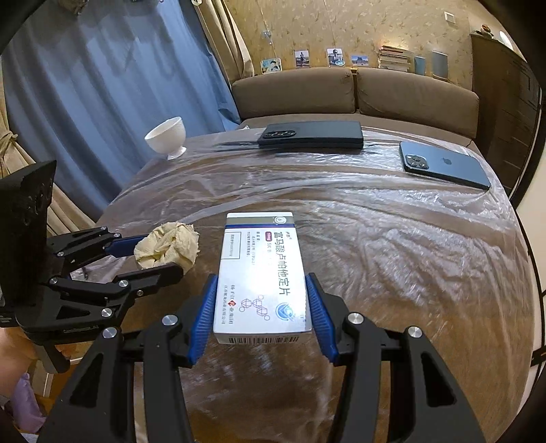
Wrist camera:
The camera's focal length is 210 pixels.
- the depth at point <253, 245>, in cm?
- 13.0 centimeters
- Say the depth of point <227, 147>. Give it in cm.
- 32.0 centimeters
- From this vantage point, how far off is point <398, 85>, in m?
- 0.793 meters
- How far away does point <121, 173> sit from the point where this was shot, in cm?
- 71.2 centimeters
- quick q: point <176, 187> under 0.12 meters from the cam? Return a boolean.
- false
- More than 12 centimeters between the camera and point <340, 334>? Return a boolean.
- false
